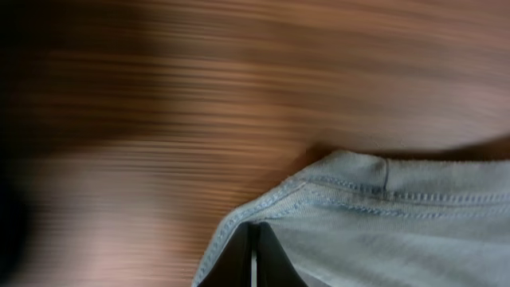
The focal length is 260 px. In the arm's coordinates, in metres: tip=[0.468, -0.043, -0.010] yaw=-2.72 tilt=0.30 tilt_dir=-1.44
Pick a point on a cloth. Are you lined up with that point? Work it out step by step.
Cloth: at (383, 222)
Where the gripper would land: (252, 229)
Error right in the image ≈ 0.055 m
Error up in the image ≈ 0.000 m
Image right, in the arm's axes = (cos(yaw), sin(yaw)) = (cos(-2.72), sin(-2.72)) = (-0.912, -0.409)
Image up, in the arm's axes = (-sin(yaw), cos(yaw)) = (0.409, -0.912)
Move = error right × image right + error up × image up = 0.055 × (-0.912, -0.409) + 0.000 × (0.409, -0.912) = (-0.050, -0.022) m
Goal = tip + move = (0.468, -0.043) + (-0.050, -0.022) = (0.418, -0.065) m
Length of the move = √((-0.050)² + (-0.022)²) = 0.055 m
Lined up (within 0.02 m)? 0.055 ≥ 0.02, so no
